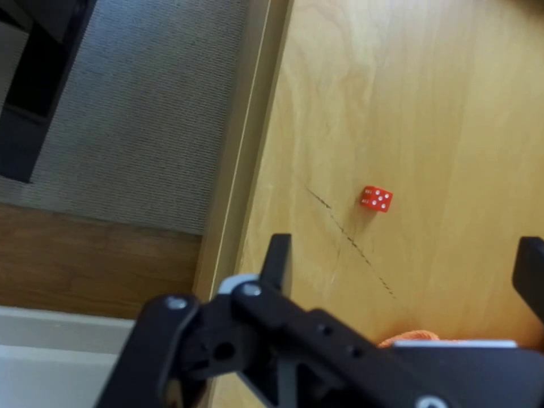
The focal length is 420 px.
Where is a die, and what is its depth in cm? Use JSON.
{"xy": [377, 199], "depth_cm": 29.1}
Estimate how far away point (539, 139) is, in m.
0.34
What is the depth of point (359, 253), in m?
0.31
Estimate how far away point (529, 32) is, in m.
0.33
